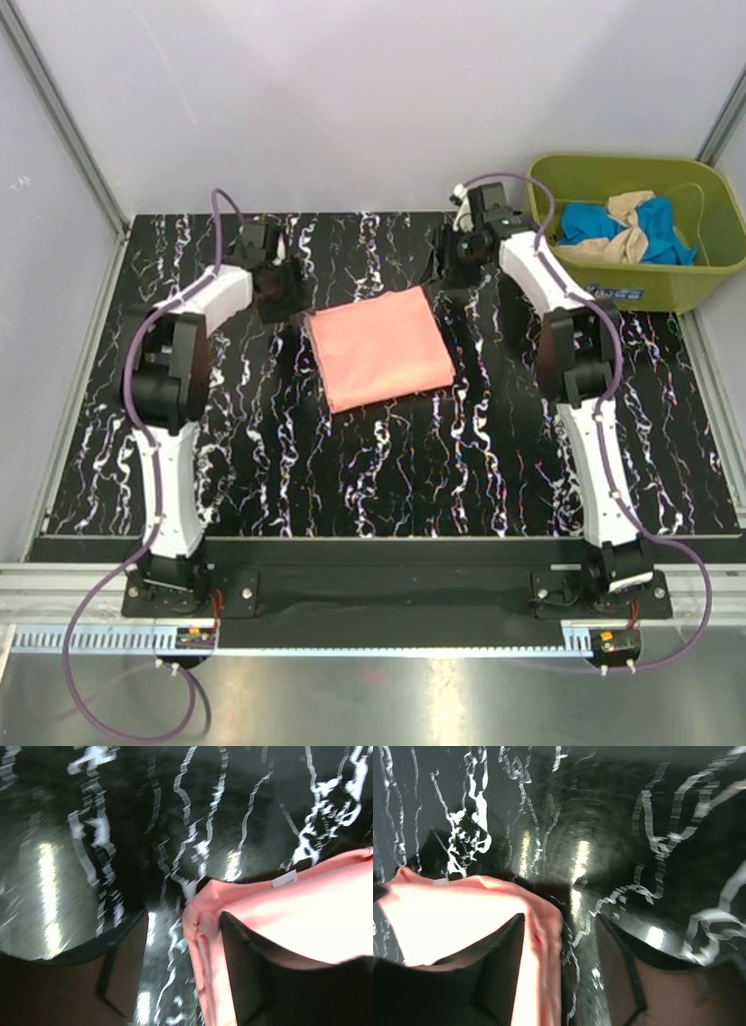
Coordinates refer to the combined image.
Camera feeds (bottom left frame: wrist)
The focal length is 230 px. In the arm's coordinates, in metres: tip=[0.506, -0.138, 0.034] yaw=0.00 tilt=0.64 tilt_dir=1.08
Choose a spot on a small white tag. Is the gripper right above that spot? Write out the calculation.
Small white tag: pixel (285, 879)
Going straight down, the gripper lands at: (176, 907)
Offset right in the picture ≈ 0.093 m
Offset up in the picture ≈ 0.015 m
Picture right, in the arm's axes = (cos(yaw), sin(yaw)) = (cos(0.00), sin(0.00)) = (1.000, 0.000)
Picture up, in the arm's axes = (-sin(yaw), cos(yaw)) = (0.000, 1.000)
Move = offset right × picture right + offset up × picture up = 0.093 × (1.000, 0.000) + 0.015 × (0.000, 1.000) = (0.093, 0.015) m
Goal = tip + move = (0.506, -0.138) + (0.093, 0.015) = (0.599, -0.123) m
Length of the move = √(0.093² + 0.015²) = 0.094 m
Lined up (within 0.02 m)? 0.094 ≥ 0.02, so no
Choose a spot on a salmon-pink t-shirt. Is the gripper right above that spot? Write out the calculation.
Salmon-pink t-shirt: pixel (302, 920)
Going straight down, the gripper lands at: (176, 907)
Offset right in the picture ≈ 0.087 m
Offset up in the picture ≈ -0.008 m
Picture right, in the arm's axes = (cos(yaw), sin(yaw)) = (cos(0.00), sin(0.00)) = (1.000, 0.000)
Picture up, in the arm's axes = (-sin(yaw), cos(yaw)) = (0.000, 1.000)
Move = offset right × picture right + offset up × picture up = 0.087 × (1.000, 0.000) + (-0.008) × (0.000, 1.000) = (0.087, -0.008) m
Goal = tip + move = (0.506, -0.138) + (0.087, -0.008) = (0.593, -0.146) m
Length of the move = √(0.087² + (-0.008)²) = 0.087 m
Lined up (within 0.02 m)? 0.087 ≥ 0.02, so no
